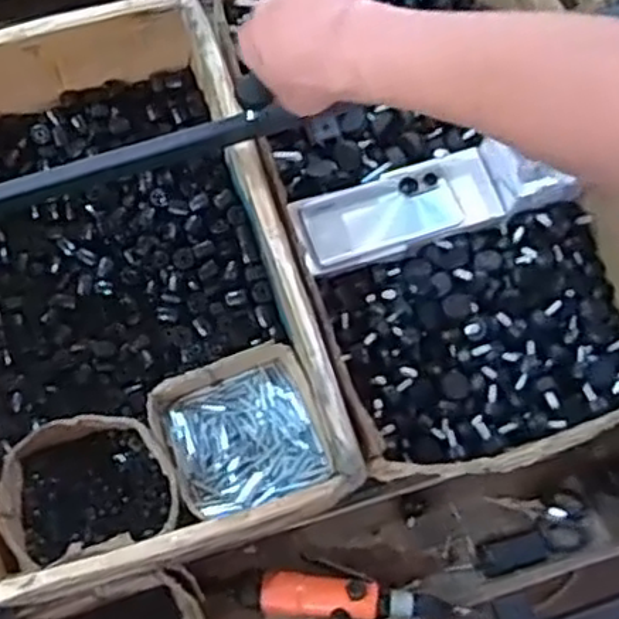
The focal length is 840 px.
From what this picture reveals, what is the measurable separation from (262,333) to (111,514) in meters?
0.23

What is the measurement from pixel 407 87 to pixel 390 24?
1.62 inches

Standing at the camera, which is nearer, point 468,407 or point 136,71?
point 468,407

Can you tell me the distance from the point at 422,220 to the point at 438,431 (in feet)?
0.73

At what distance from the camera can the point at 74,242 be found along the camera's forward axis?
2.938ft

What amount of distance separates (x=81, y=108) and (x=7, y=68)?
9.9 cm

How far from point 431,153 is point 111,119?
13.78 inches

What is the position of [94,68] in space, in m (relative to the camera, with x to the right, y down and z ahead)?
(-0.239, -0.268, 0.918)

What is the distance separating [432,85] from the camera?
19.44 inches

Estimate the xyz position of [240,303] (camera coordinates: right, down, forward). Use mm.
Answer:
(-73, -6, 873)

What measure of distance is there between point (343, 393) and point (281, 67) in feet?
1.00

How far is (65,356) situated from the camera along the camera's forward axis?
868 millimetres

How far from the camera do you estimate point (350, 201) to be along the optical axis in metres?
0.88

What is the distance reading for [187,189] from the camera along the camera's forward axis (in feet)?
2.90

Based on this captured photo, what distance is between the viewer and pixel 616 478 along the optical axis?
0.92 meters

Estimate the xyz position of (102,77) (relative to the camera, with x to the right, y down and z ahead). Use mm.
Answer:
(-231, -259, 923)

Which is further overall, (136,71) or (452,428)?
(136,71)

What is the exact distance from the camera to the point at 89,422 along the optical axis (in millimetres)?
795

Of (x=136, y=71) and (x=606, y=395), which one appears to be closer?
(x=606, y=395)

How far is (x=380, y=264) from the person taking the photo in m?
0.89

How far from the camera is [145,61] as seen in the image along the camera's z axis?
93.6 cm
